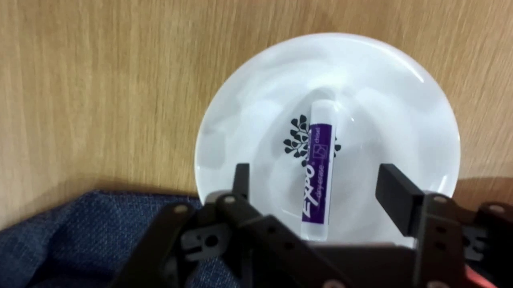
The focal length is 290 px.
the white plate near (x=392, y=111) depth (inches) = 7.2
